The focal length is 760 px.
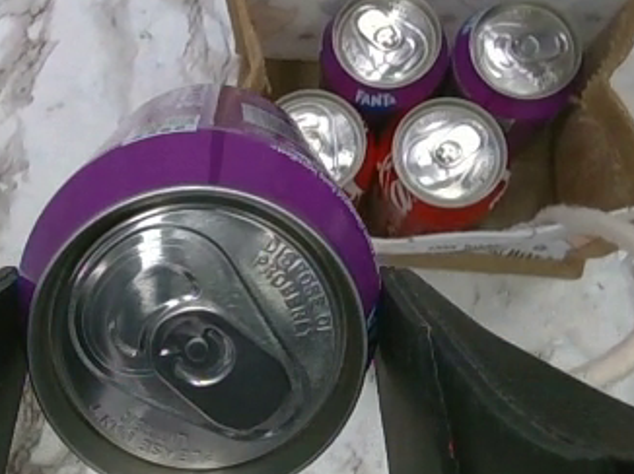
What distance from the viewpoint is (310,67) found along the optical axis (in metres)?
0.48

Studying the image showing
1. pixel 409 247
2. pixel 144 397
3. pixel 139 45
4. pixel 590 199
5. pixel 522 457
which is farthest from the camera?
pixel 139 45

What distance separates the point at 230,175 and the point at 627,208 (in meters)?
0.28

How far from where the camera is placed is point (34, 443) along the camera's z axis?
0.46 meters

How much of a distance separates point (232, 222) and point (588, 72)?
320mm

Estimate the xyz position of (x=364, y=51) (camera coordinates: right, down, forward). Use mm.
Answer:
(23, -93, 380)

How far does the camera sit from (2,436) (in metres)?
0.12

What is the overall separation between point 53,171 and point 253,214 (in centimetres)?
40.5

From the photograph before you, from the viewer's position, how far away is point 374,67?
1.244 ft

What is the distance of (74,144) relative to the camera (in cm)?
49.0

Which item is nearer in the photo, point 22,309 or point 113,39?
point 22,309

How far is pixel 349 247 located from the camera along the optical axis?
4.93 inches

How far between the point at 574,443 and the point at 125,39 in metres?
0.48

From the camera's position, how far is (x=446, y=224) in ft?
1.25

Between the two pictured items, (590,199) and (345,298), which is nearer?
(345,298)

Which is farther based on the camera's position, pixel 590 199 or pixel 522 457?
pixel 590 199

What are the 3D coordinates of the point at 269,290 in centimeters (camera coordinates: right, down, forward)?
(-0.8, 0.8, 12.0)

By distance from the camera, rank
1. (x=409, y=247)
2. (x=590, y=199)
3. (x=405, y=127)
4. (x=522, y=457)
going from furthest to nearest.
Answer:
(x=590, y=199)
(x=405, y=127)
(x=409, y=247)
(x=522, y=457)

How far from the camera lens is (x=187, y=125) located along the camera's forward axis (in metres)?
0.13

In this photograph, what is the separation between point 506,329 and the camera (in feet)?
1.55

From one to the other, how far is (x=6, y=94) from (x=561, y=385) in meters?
0.48

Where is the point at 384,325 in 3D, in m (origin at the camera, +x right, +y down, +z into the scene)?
(0.011, 0.015, 0.134)

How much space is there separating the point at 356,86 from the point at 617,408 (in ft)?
1.02
